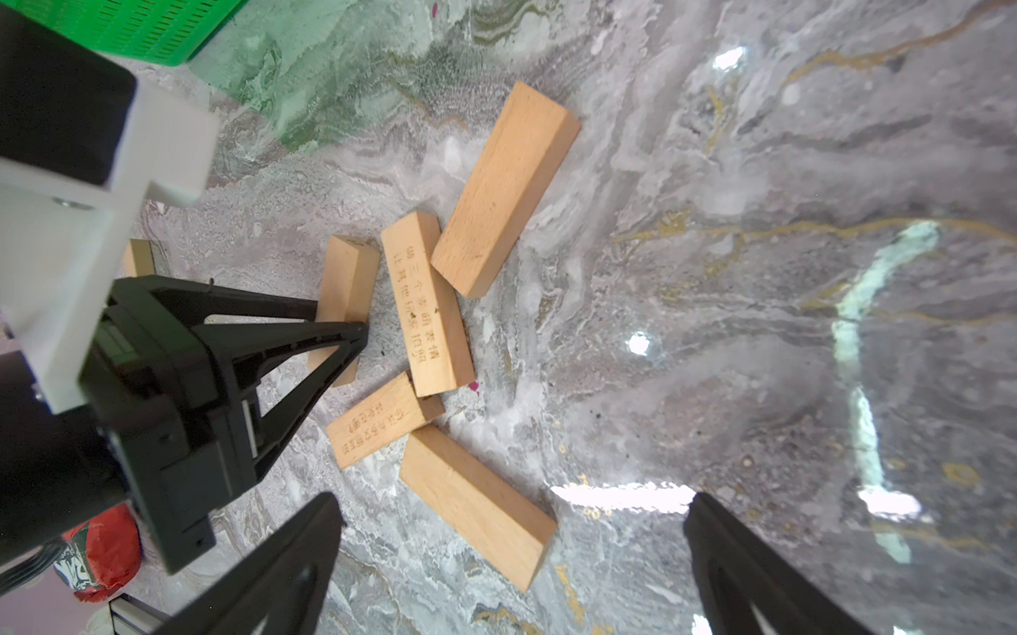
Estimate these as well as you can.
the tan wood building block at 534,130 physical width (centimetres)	2.8
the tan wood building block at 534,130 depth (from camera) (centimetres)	12.6
